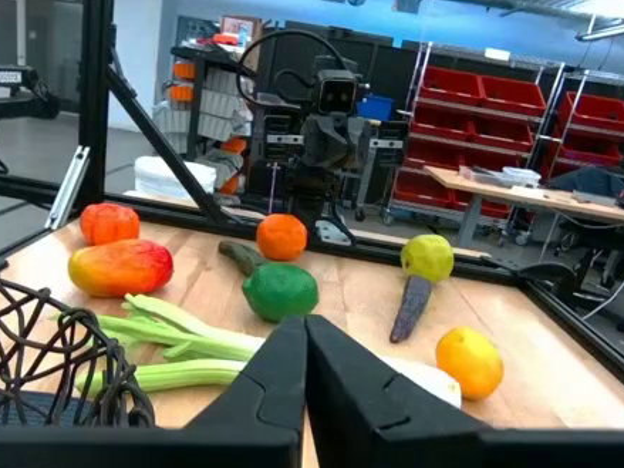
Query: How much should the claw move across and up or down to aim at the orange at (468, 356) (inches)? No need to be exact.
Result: 7 to the right and 7 down
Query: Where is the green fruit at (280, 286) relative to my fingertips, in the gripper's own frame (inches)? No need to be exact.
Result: 1 to the right, 5 down and 13 forward
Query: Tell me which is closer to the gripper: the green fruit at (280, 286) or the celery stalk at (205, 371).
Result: celery stalk
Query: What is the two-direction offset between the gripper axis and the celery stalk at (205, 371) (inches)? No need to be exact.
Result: 2 to the left and 6 down
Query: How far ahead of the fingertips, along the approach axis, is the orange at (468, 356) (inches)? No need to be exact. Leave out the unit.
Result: 10
